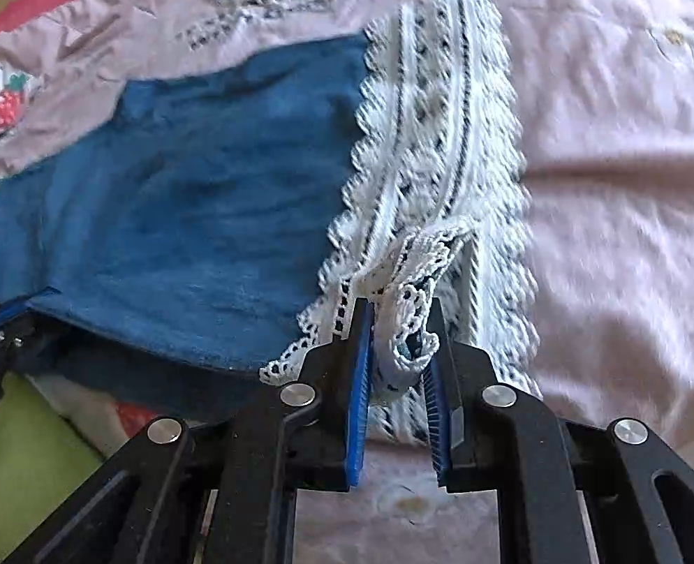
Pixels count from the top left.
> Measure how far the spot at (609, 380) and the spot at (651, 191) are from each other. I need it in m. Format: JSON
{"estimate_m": 0.079}
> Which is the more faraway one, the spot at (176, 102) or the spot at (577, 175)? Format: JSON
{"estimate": "spot at (176, 102)"}
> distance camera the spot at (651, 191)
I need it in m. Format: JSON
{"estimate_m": 0.139}
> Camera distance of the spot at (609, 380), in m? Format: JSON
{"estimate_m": 0.124}
